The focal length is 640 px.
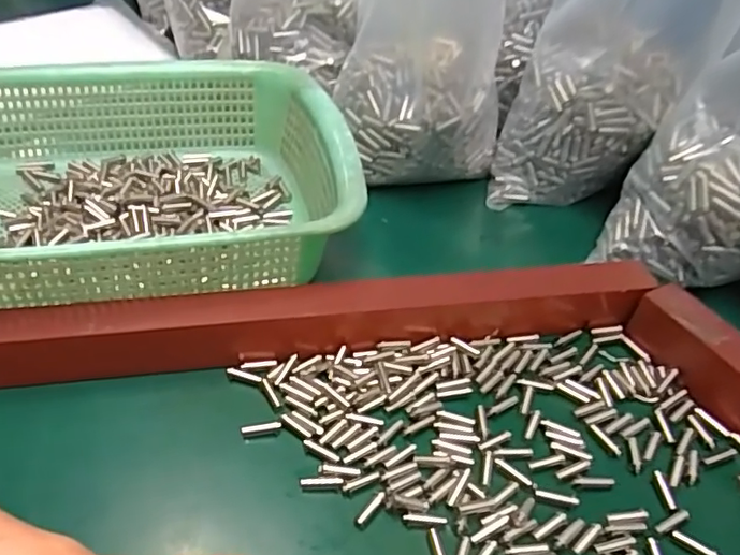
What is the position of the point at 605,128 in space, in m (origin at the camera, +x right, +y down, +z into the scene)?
(0.162, -0.103, 0.469)

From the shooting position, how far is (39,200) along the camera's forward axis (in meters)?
0.45

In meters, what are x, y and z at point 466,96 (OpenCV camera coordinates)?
(0.068, -0.130, 0.478)

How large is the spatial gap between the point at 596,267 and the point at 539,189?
12.2 centimetres

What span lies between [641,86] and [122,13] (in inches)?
21.01

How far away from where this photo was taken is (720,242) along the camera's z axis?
417 millimetres

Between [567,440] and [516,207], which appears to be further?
[516,207]

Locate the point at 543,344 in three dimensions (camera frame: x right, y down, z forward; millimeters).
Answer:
(107, 42, 405)

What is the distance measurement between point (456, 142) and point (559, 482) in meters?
0.26

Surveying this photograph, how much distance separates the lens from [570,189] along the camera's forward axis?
51.3 cm

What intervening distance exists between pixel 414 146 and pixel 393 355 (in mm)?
176

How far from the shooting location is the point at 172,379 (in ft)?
1.18

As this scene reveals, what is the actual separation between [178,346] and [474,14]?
297 millimetres

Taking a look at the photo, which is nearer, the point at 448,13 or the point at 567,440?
the point at 567,440

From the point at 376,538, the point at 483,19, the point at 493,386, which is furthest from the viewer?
the point at 483,19

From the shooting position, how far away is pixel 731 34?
0.41 metres

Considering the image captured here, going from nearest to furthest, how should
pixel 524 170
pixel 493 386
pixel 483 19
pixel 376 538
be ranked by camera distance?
pixel 376 538
pixel 493 386
pixel 483 19
pixel 524 170

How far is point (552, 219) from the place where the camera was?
1.728 feet

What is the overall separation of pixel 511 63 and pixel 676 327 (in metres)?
0.27

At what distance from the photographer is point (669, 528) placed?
1.043 feet

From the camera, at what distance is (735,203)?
402 millimetres

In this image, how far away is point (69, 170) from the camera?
48.3cm

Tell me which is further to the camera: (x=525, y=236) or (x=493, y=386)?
(x=525, y=236)
